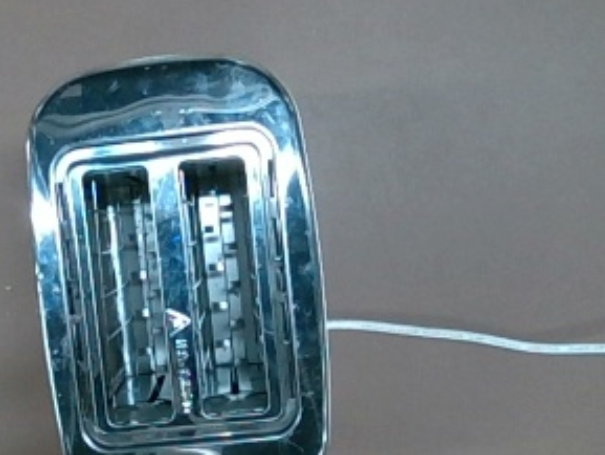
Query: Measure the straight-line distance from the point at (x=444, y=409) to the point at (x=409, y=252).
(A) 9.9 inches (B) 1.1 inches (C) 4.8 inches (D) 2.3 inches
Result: C
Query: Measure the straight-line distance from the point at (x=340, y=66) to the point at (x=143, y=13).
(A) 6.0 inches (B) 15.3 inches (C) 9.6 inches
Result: A
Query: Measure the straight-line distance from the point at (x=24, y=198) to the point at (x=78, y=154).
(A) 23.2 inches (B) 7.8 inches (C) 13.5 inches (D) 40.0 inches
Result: B
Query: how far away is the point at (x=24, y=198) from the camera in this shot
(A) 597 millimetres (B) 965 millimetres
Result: A
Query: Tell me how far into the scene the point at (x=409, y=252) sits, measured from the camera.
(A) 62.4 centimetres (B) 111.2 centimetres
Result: A
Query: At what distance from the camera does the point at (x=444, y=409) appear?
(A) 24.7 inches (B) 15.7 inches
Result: A
